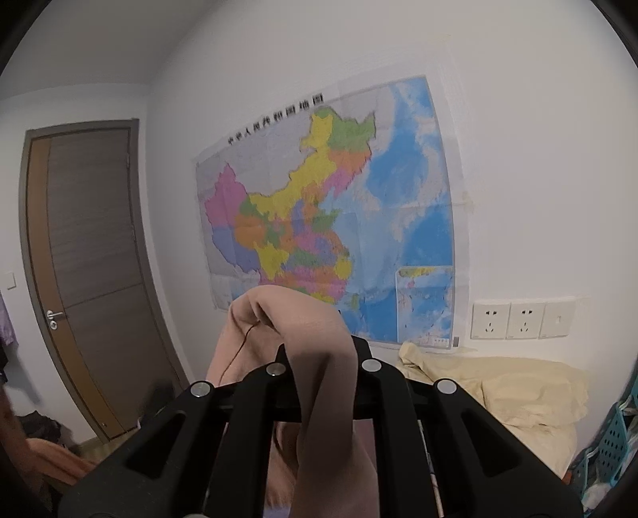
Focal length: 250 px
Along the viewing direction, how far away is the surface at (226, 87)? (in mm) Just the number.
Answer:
726
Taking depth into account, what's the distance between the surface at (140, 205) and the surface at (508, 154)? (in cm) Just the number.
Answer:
187.5
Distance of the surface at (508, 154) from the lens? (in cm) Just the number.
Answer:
33.0
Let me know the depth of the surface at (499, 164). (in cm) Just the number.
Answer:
34.8
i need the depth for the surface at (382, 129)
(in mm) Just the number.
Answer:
464
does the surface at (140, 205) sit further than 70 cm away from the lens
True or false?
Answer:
true
